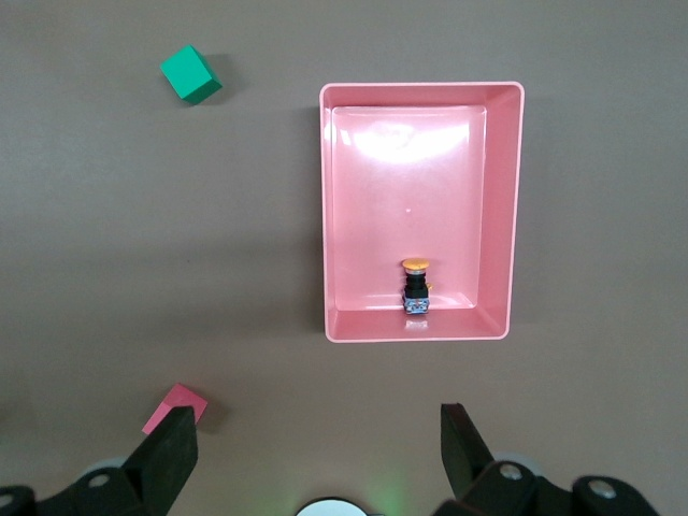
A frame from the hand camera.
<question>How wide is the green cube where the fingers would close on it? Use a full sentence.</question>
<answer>A gripper closing on the green cube needs an opening of about 5.5 centimeters.</answer>
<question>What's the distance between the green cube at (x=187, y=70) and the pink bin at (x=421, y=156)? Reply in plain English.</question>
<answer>Straight-line distance, the green cube at (x=187, y=70) to the pink bin at (x=421, y=156): 33.1 centimeters.</answer>
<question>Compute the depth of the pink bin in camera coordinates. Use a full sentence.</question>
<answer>Relative to the camera, the pink bin sits at a depth of 59.5 centimeters.</answer>
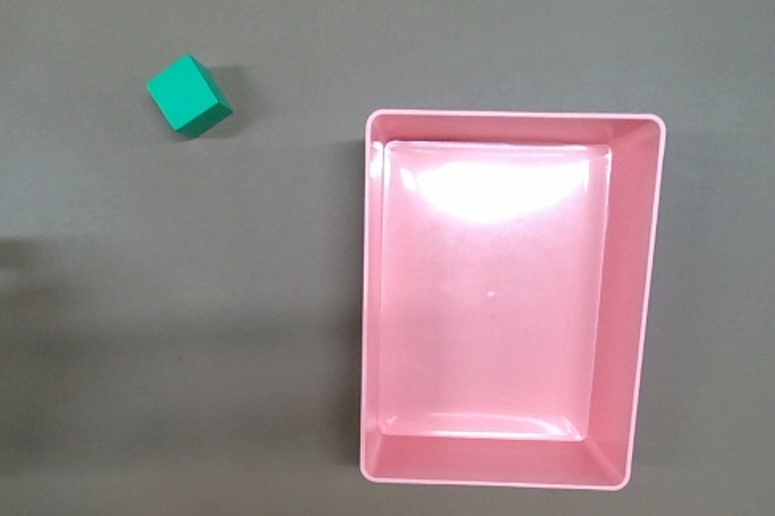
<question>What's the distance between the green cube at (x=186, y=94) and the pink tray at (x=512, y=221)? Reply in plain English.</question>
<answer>Straight-line distance, the green cube at (x=186, y=94) to the pink tray at (x=512, y=221): 32.6 centimeters.</answer>
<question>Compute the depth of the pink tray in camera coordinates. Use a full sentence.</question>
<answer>Relative to the camera, the pink tray sits at a depth of 60.6 centimeters.</answer>
